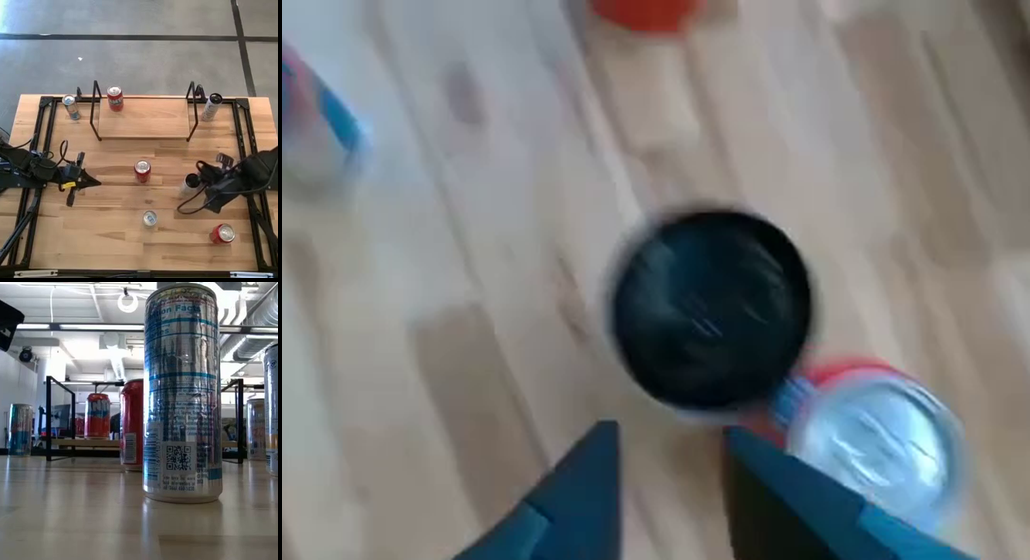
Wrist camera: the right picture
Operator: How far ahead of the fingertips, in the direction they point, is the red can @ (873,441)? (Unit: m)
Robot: 0.074m.
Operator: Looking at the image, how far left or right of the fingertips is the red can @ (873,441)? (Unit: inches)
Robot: 2.6in right.
